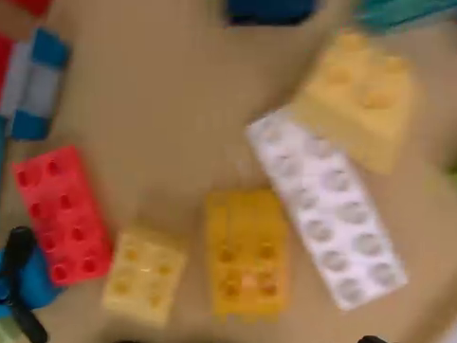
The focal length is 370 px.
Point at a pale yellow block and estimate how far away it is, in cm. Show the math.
Position in the image: (145, 275)
Endpoints: (131, 317), (158, 233)
Span in pixels = sqrt((158 - 131)^2 + (317 - 233)^2) = 88 px
Real span ≈ 4.1 cm
Depth = focal length * real span / span in pixels = 370 * 4.1 / 88 = 17.2 cm
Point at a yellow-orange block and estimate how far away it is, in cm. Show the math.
Position in the image: (247, 253)
Endpoints: (246, 190), (246, 315)
Span in pixels = 315 - 190 = 125 px
Real span ≈ 5.5 cm
Depth = focal length * real span / span in pixels = 370 * 5.5 / 125 = 16.3 cm
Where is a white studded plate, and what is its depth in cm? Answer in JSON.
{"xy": [328, 207], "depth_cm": 16.1}
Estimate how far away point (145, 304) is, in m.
0.169
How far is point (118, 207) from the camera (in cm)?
18.3
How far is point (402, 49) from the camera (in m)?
0.150
